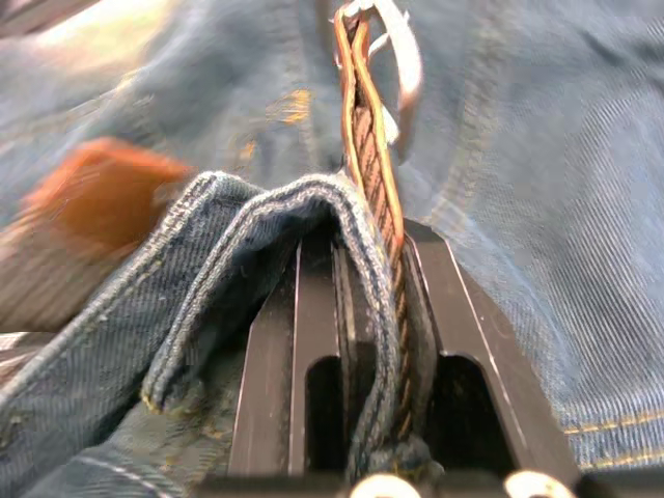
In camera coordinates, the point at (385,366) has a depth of six centimetres.
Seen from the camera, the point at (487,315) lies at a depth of six centimetres.
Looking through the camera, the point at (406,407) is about six centimetres away.
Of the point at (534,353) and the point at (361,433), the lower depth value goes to the point at (361,433).
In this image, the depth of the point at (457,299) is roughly six centimetres.
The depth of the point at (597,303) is ten centimetres.
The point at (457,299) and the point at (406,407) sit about two centimetres from each other.
